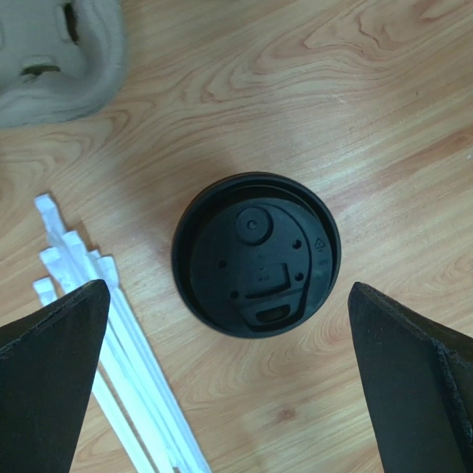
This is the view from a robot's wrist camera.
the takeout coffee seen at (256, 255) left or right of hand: right
